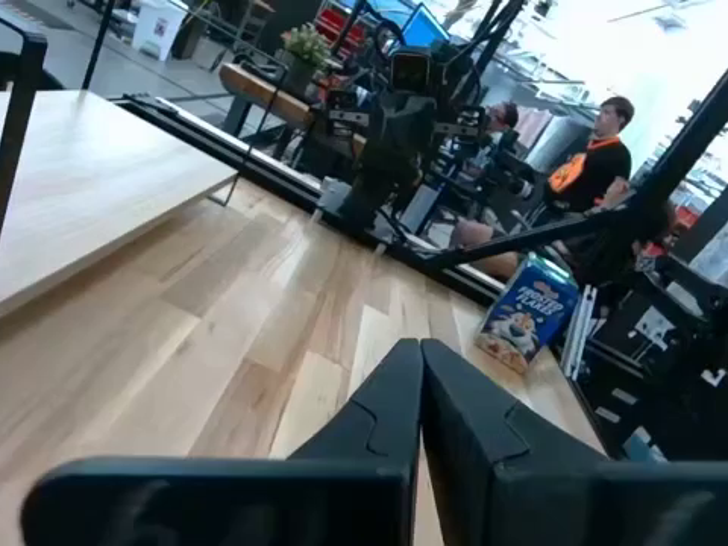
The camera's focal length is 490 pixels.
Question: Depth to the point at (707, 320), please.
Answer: 0.786 m.

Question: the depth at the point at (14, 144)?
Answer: 0.191 m.

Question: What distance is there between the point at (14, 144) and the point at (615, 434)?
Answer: 0.933 m.

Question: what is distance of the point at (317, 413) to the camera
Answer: 0.366 m.

